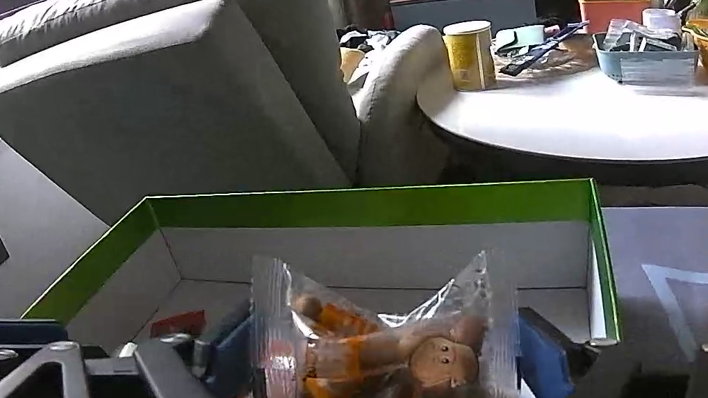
**Question:** Can you tell whether the brown round snack at [442, 363] is broader than 3.6 centimeters?
**Answer:** nope

**Question:** Compute the depth of the brown round snack at [442, 363] in camera coordinates. No need to be exact.
**Answer:** 12 centimeters

**Question:** Give me the depth of the grey armchair at [194, 78]. No need to be exact.
**Answer:** 53 centimeters

